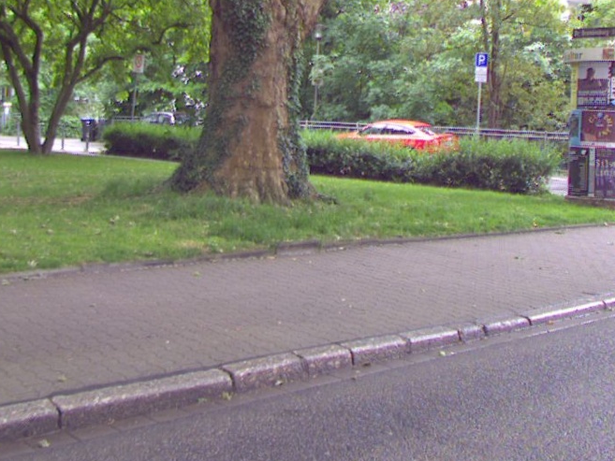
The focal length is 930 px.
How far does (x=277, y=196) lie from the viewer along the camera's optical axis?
12247mm

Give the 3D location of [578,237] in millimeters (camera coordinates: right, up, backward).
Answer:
(3569, -76, -12798)

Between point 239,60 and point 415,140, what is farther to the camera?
point 415,140

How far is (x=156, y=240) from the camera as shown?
937 cm

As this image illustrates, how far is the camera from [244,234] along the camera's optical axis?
33.0ft

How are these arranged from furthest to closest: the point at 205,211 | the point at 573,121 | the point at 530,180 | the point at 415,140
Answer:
the point at 415,140
the point at 530,180
the point at 573,121
the point at 205,211

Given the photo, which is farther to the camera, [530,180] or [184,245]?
[530,180]

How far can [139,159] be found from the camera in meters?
25.2

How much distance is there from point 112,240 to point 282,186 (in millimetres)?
3601

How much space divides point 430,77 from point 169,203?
23.7m

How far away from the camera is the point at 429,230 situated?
1193 cm

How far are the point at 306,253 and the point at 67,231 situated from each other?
2527mm

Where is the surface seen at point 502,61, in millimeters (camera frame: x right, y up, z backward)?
(6749, 5729, -32864)

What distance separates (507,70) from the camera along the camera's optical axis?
108ft

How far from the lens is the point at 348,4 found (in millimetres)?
35868

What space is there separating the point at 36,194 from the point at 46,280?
5.23 meters

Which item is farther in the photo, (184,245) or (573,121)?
(573,121)

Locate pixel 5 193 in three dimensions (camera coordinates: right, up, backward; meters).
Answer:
(-4.32, 0.51, -12.94)

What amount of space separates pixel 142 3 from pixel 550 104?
48.2ft

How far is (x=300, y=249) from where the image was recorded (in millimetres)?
10192

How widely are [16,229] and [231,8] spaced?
4146 millimetres

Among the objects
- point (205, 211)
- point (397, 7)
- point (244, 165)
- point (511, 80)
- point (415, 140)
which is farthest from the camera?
point (397, 7)

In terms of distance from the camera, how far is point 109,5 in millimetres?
29343
